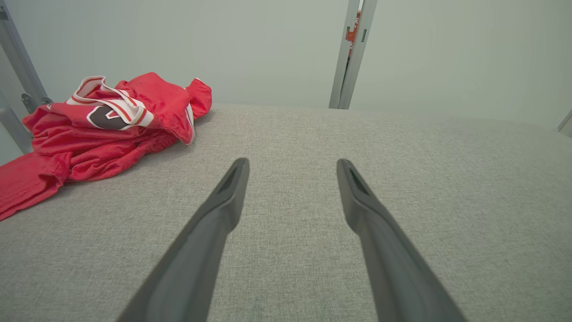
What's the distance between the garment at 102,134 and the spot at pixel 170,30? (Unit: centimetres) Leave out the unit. 52.1
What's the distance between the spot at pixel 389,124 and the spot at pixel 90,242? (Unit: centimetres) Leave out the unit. 45.2
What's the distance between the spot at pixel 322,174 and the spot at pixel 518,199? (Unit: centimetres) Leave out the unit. 25.2
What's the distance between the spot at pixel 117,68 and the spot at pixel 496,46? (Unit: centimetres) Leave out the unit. 122.9
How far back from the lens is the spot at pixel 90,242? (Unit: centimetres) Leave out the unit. 18.6
